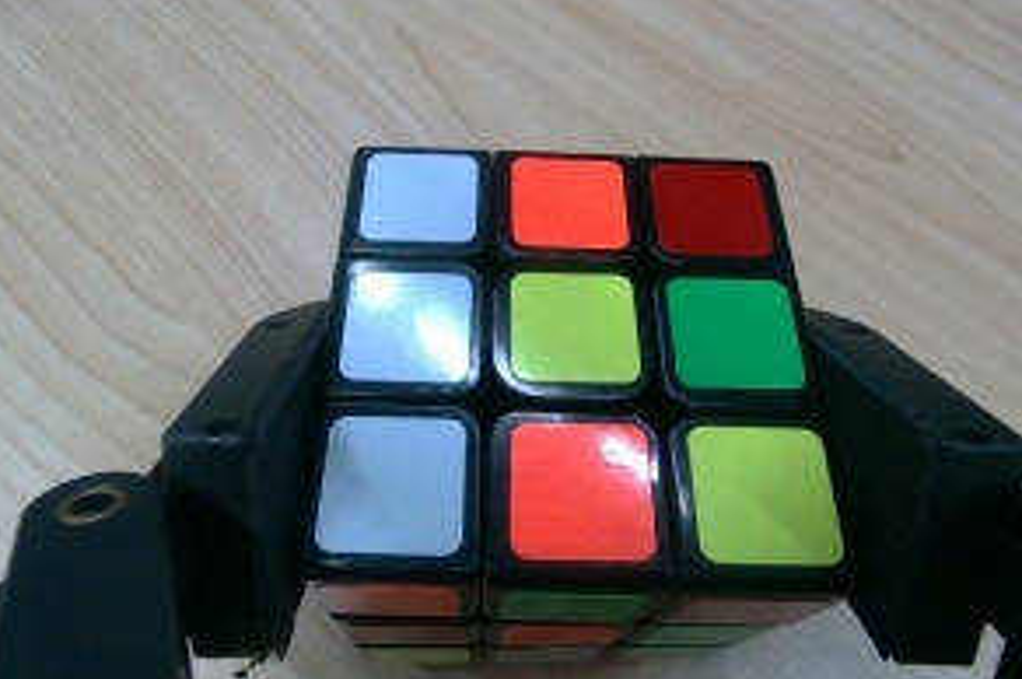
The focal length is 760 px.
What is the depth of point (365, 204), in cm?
8.2
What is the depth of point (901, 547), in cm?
6.5
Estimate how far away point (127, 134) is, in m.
0.18
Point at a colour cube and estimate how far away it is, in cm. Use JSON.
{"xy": [575, 495], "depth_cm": 6.6}
